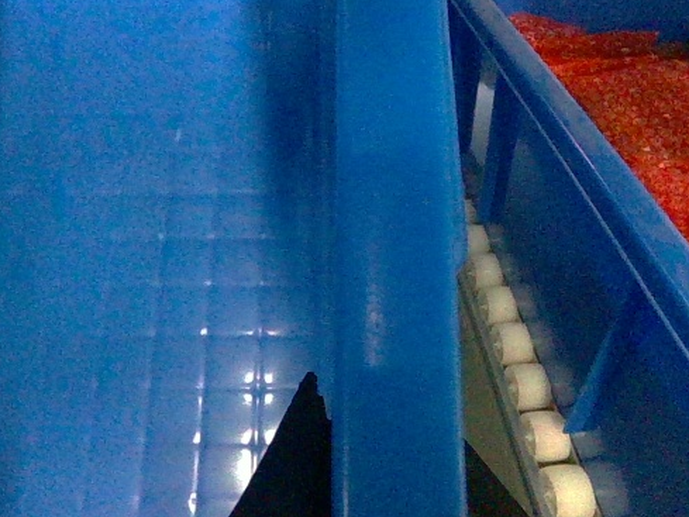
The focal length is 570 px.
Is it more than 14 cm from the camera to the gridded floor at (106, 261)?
Yes.
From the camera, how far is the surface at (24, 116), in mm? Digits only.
252
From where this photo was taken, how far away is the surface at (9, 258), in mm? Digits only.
235
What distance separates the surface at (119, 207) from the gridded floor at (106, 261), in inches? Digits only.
1.0
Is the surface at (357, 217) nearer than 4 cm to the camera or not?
No.
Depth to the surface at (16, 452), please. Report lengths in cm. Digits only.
21.2
